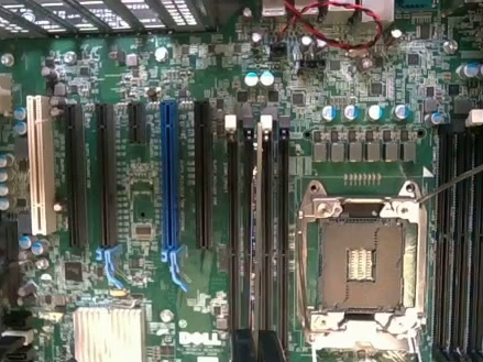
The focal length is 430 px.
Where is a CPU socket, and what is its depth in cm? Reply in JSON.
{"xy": [369, 306], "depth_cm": 26.6}
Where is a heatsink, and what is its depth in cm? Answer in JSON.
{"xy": [109, 333], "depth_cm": 27.5}
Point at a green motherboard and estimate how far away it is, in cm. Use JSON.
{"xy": [359, 150], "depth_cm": 25.6}
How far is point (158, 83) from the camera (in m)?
0.27
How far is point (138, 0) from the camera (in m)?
0.21
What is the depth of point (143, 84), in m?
0.27
